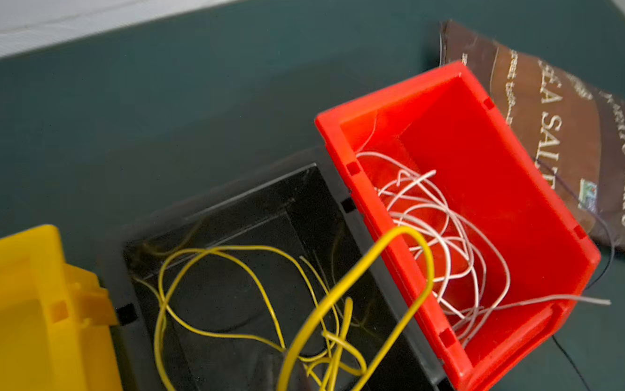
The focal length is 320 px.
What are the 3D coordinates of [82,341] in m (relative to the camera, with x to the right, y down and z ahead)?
(-0.091, 0.054, 0.115)

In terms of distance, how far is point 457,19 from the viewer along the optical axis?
36.5 cm

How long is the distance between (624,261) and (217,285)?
1.168ft

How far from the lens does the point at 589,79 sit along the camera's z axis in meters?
0.391

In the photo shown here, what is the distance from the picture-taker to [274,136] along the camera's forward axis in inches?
9.98

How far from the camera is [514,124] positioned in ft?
0.964

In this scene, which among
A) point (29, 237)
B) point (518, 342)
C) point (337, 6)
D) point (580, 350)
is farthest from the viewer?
point (337, 6)

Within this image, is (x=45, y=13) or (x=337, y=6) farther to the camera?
(x=337, y=6)

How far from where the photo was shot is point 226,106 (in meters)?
0.250

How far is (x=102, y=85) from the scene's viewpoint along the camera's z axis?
22.6 cm

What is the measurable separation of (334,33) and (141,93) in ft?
0.607

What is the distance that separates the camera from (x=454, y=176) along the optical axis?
0.249m

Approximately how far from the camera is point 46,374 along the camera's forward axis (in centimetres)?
16.1

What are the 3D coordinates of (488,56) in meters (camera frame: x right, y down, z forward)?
(0.160, -0.120, 0.310)

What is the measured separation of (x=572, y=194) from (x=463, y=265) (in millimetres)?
120

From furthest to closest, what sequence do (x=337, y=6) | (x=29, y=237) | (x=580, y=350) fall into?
(x=337, y=6) > (x=580, y=350) > (x=29, y=237)

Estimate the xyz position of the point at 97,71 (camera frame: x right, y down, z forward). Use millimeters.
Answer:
(-167, -90, 229)

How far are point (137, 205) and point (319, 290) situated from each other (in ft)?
0.447

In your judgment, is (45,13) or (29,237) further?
(45,13)

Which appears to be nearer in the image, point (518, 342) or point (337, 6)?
point (518, 342)

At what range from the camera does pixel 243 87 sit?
0.261 meters

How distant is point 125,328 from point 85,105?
0.177 metres

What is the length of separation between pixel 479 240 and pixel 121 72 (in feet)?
0.981
